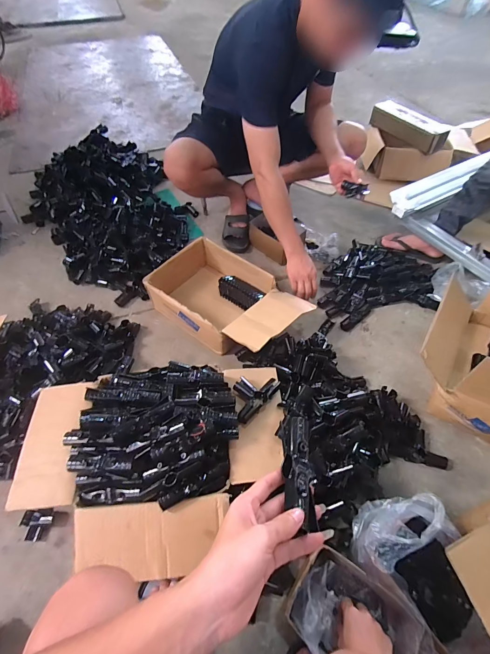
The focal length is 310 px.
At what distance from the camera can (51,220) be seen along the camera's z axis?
1329 mm

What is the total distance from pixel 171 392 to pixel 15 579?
1.628ft

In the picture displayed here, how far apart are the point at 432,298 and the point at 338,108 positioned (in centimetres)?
143.6

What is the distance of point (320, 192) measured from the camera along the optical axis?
142.3cm

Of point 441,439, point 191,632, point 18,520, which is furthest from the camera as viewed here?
point 441,439

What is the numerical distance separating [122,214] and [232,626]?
1215 mm

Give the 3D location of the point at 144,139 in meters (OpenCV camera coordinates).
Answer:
(-0.582, -1.084, 1.812)

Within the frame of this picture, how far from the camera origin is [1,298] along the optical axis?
107.3 cm

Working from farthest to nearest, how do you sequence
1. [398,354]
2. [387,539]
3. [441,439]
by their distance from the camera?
[398,354], [441,439], [387,539]

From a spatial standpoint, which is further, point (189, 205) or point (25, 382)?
point (189, 205)

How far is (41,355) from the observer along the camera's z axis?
86.5cm

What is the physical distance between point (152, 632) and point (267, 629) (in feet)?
1.638

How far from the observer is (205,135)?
1.077m

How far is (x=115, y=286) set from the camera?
111.4cm

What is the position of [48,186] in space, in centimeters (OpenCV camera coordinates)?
(-90.5, -64.7, 144.1)

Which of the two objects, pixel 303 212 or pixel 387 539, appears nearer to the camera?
pixel 387 539

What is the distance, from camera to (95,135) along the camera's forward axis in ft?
4.519

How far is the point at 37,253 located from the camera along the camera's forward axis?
1223 mm

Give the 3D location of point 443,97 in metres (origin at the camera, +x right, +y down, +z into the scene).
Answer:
(1.319, -1.527, 2.081)

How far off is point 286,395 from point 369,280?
1.731ft

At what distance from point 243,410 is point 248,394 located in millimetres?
43

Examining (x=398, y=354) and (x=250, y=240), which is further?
(x=250, y=240)

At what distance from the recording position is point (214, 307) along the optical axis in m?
1.066
